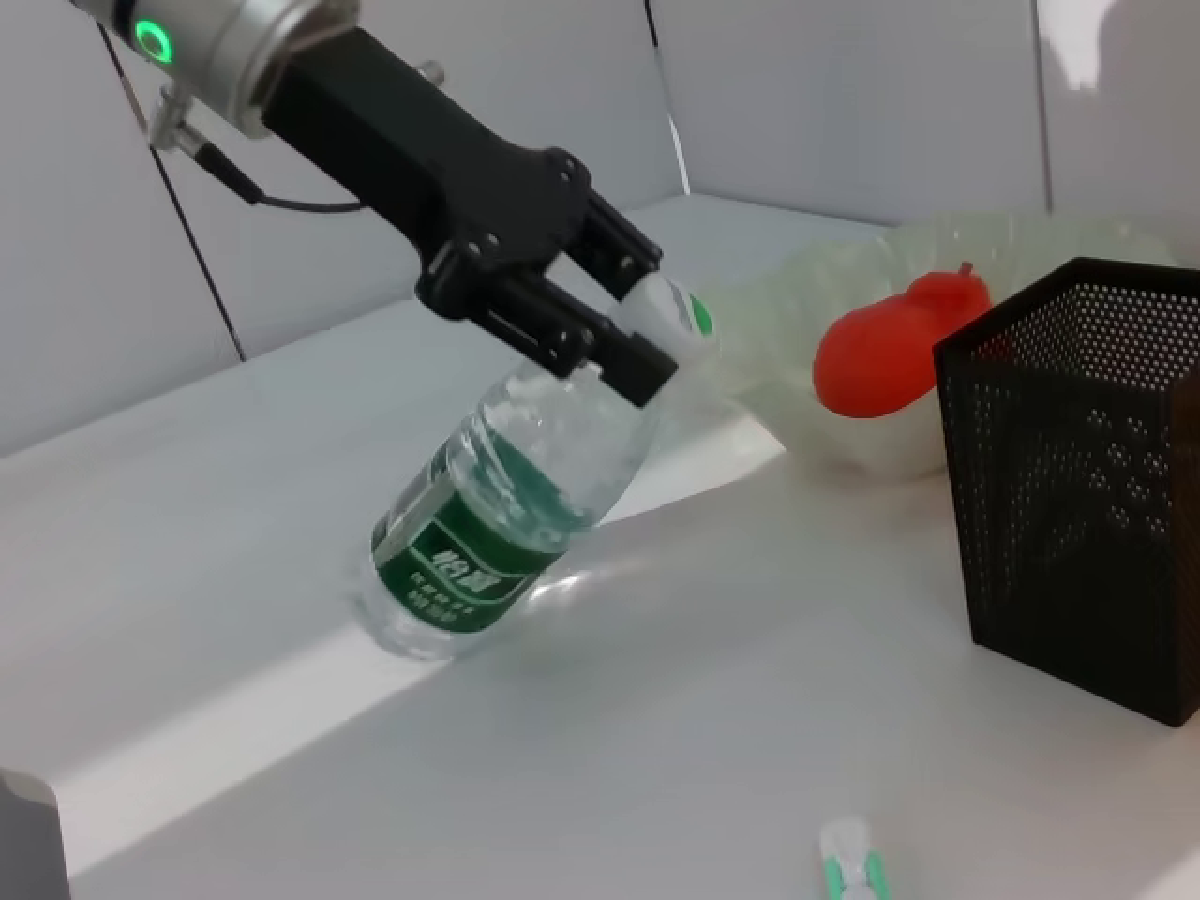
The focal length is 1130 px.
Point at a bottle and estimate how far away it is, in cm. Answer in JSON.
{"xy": [535, 467], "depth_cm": 37.0}
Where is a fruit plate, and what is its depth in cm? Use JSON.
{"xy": [777, 317], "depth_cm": 58.6}
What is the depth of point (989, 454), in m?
0.332
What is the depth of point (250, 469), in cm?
66.8
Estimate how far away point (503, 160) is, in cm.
35.3
